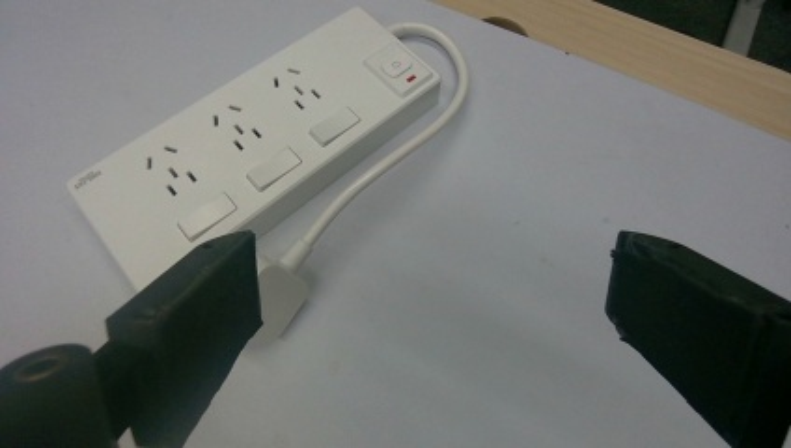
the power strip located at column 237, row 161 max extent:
20.9 centimeters
